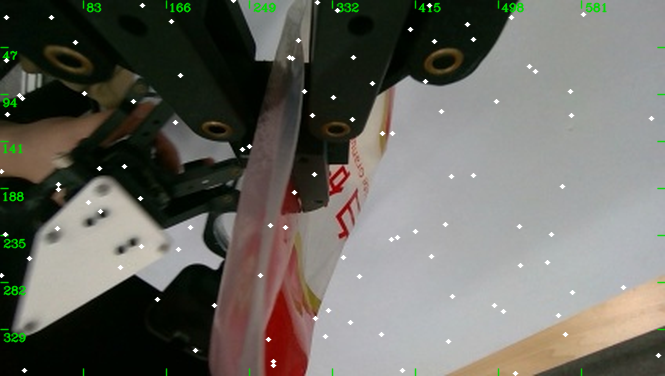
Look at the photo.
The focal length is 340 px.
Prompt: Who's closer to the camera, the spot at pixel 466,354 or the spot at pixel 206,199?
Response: spot at pixel 206,199

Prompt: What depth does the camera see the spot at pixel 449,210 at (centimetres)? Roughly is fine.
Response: 32

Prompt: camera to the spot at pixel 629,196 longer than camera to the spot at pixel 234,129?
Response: yes

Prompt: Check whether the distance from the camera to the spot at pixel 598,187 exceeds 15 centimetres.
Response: yes

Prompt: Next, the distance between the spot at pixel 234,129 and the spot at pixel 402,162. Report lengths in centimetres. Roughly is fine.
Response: 25

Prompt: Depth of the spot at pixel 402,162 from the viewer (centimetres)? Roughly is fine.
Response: 31

